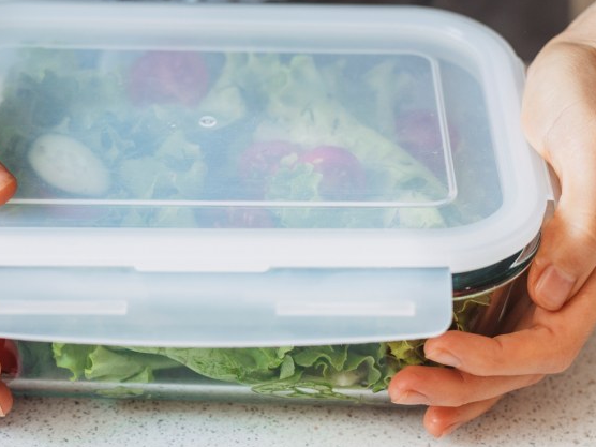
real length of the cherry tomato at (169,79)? Around 2.8 centimeters
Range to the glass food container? Around 54.7 centimeters
